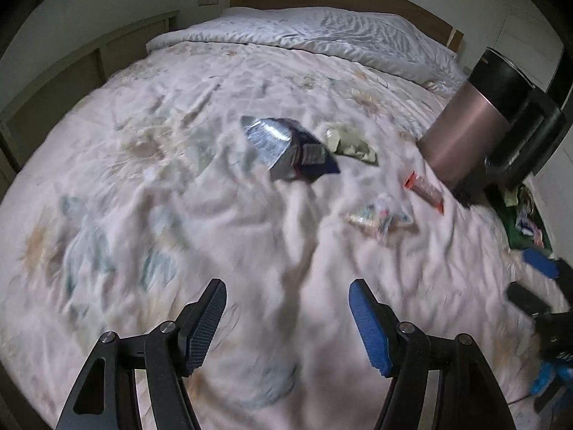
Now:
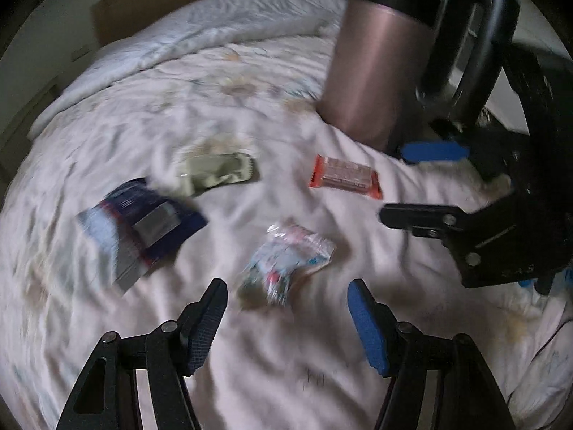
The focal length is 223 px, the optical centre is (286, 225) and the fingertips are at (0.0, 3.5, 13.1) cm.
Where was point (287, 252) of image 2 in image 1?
[393, 205]
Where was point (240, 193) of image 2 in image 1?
[364, 167]
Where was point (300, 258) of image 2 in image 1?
[399, 211]
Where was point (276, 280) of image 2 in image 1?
[386, 215]
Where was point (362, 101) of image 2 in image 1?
[449, 153]
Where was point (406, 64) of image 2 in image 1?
[484, 140]
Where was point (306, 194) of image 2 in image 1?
[402, 188]
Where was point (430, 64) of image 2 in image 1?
[500, 145]
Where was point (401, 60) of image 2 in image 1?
[482, 136]
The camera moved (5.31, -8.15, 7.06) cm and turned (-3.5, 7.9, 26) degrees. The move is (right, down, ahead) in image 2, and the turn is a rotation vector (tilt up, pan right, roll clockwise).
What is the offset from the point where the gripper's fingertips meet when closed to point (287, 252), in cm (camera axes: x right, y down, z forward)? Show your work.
Match in image 1: (393, 205)
Lens distortion: small
Corrected for the turn = (393, 205) rotated by (3.5, -7.9, -26) degrees = (338, 156)
Shift in y = 156 - 252 = -96 px
Pixels from centre = 156 - 225 = -69 px
Depth = (focal length * move down - pixels from centre * move ahead) / shift = (223 * (-8.15) - (-69) * 7.06) / (-96) = (-1817.45 - (-487.14)) / (-96) = -1330.31 / (-96) = 13.9 cm
Right of the camera = (x - centre x) * depth / focal length = (287 - 286) * 13.9 / 223 = 0.1 cm
Down from the camera = (y - centre y) * depth / focal length = (252 - 225) * 13.9 / 223 = 1.7 cm
Offset = (right, down, depth) - fingertips = (0.1, 1.7, 13.9) - (0.0, 3.5, 13.1) = (0.1, -1.8, 0.8) cm
Would the fingertips close on that exact spot? maybe
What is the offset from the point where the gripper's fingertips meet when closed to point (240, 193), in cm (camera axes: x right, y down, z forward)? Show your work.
Match in image 1: (364, 167)
Lens distortion: too large to triangulate
Depth ~ 17.3 cm
Right of the camera = (x - centre x) * depth / focal length = (240 - 286) * 17.3 / 223 = -3.6 cm
Down from the camera = (y - centre y) * depth / focal length = (193 - 225) * 17.3 / 223 = -2.5 cm
Offset = (right, down, depth) - fingertips = (-3.6, -2.5, 17.3) - (0.0, 3.5, 13.1) = (-3.6, -6.0, 4.2) cm
Would the fingertips close on that exact spot? no
